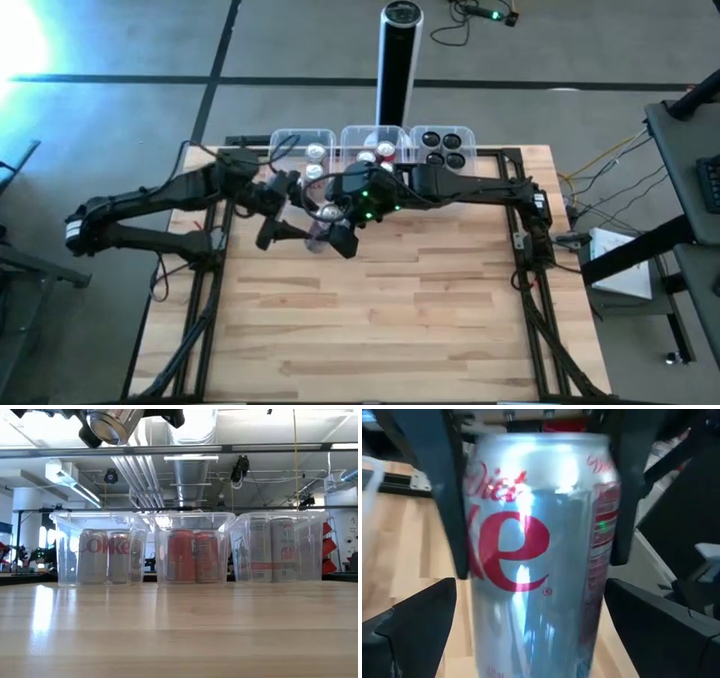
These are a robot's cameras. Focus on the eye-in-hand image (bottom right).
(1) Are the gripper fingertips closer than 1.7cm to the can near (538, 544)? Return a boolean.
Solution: false
